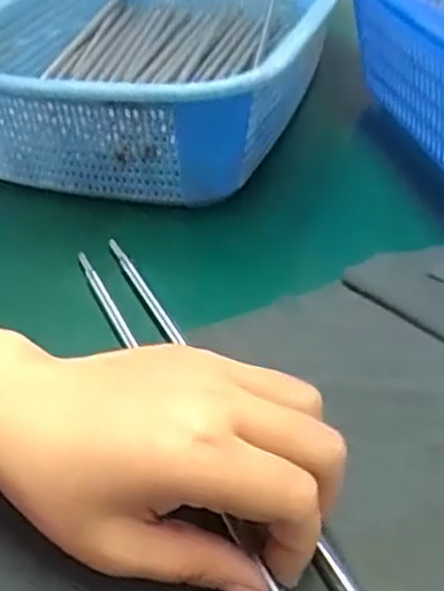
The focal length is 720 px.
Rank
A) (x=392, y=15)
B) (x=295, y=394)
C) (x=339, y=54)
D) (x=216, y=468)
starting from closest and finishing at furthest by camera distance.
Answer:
1. (x=216, y=468)
2. (x=295, y=394)
3. (x=392, y=15)
4. (x=339, y=54)

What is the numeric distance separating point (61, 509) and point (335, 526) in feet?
0.348

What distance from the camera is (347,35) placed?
0.498 m

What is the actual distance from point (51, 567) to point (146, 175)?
0.780 ft

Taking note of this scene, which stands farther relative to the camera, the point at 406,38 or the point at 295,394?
the point at 406,38

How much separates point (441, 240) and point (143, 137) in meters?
0.177

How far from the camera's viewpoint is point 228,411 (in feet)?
0.758

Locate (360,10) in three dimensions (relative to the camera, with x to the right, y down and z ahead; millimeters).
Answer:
(83, -173, 448)

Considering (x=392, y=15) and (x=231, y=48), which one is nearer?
(x=392, y=15)

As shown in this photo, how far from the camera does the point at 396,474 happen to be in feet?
0.958

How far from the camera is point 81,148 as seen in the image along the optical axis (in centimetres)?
41.7

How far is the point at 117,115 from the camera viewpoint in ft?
1.277

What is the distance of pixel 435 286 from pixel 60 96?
0.222m

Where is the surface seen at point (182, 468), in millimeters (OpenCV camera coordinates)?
(-12, 52, 217)

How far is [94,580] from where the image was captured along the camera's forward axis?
251mm

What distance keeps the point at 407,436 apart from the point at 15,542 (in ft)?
0.532

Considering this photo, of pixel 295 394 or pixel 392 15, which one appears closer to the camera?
pixel 295 394

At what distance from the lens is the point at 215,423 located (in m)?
0.226

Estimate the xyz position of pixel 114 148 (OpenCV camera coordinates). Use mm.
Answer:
(-62, -85, 411)

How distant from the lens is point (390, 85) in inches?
19.48

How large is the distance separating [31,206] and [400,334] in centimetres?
81.1

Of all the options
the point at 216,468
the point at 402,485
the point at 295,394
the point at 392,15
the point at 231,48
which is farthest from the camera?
the point at 231,48

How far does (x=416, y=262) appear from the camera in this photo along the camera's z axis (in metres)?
0.397
